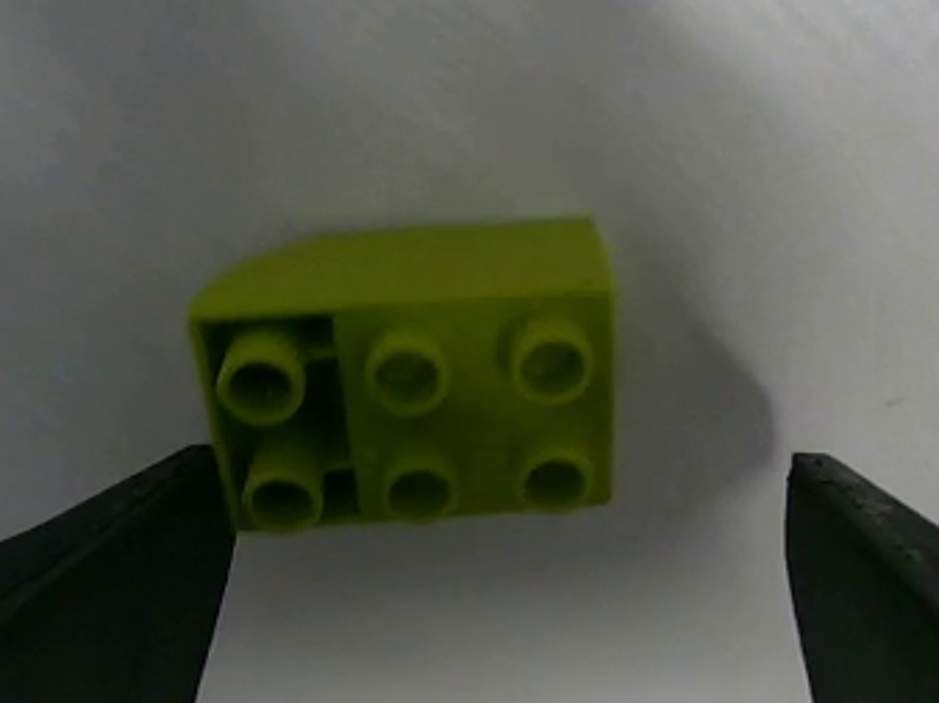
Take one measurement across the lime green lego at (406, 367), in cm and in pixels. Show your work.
Actual size ≈ 3.5 cm
Opposite edges: (396, 232), (419, 520)
Size in the image = √((419 - 396)² + (520 - 232)²) = 289 px
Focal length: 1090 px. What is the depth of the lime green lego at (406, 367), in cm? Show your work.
Distance from the camera = focal length · actual size / size in the image = 1090 · 3.5 / 289 = 13.2 cm
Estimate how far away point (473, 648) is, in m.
0.175
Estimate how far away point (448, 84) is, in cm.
12.8
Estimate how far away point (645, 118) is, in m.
0.132
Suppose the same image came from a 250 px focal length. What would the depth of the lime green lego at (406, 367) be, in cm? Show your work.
Distance from the camera = focal length · actual size / size in the image = 250 · 3.5 / 289 = 3.0 cm
